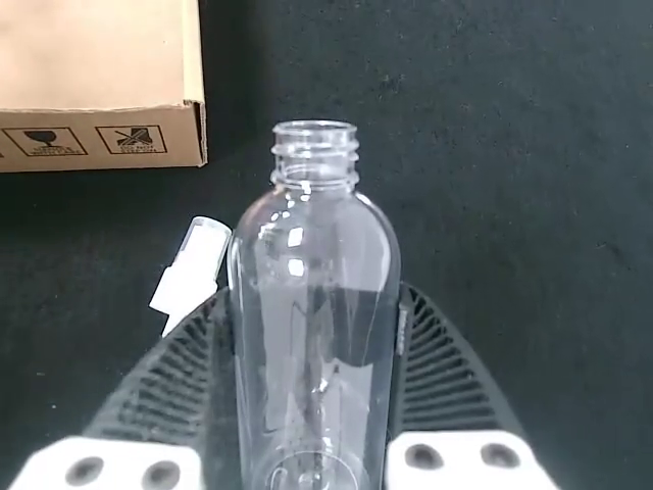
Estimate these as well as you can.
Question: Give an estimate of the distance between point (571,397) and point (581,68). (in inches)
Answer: Approximately 7.0 inches

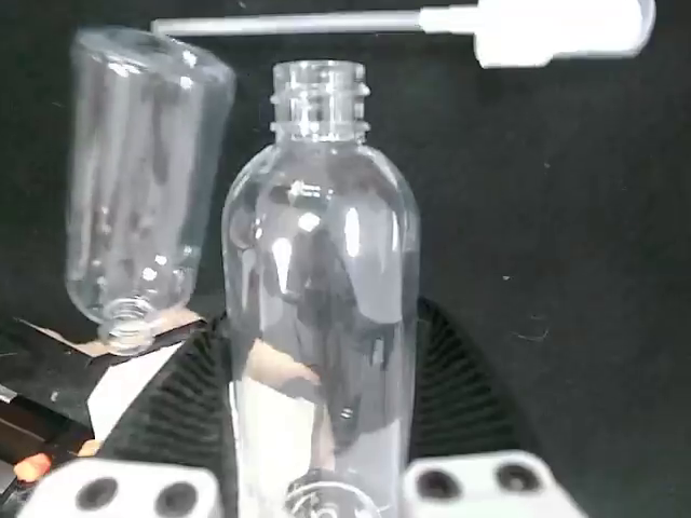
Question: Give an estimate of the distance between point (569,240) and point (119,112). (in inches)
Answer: Approximately 6.0 inches

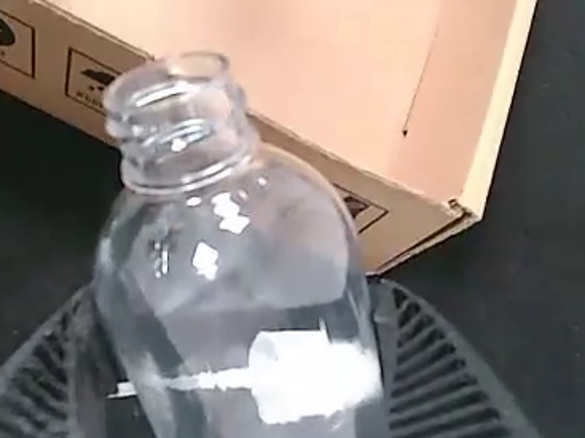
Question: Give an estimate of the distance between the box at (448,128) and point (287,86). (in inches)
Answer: Approximately 2.1 inches

